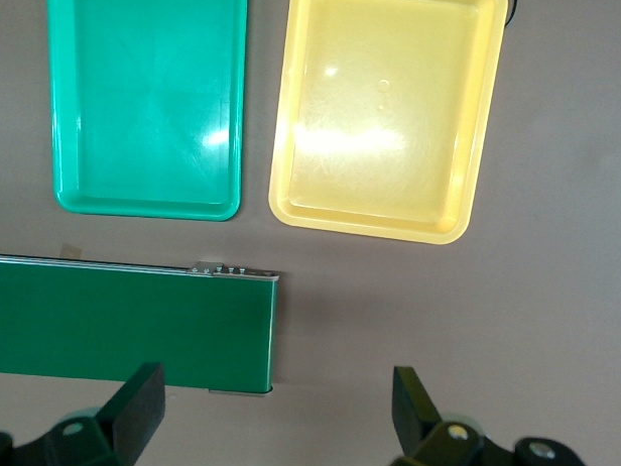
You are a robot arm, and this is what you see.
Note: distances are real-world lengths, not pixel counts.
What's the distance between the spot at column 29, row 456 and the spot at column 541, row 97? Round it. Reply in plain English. The estimated distance from the spot at column 541, row 97 to the spot at column 29, row 456 is 61 centimeters.
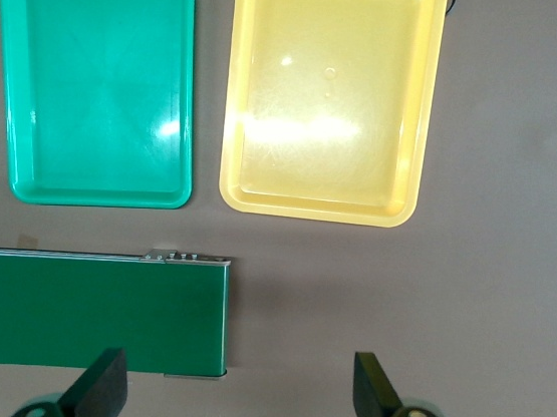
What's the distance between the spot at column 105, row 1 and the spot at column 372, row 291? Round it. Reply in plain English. The estimated distance from the spot at column 372, row 291 to the spot at column 105, row 1 is 55 centimeters.
